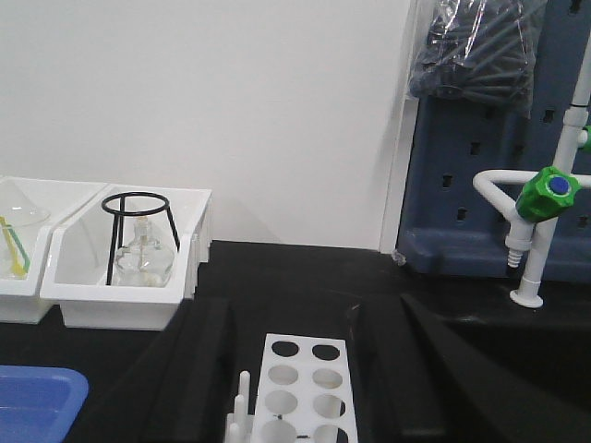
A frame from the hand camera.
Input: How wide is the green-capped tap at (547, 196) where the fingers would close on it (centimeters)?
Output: 3.8
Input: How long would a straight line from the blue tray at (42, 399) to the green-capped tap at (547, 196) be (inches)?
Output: 19.2
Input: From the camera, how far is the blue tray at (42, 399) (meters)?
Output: 0.418
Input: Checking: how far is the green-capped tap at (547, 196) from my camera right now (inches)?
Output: 16.1
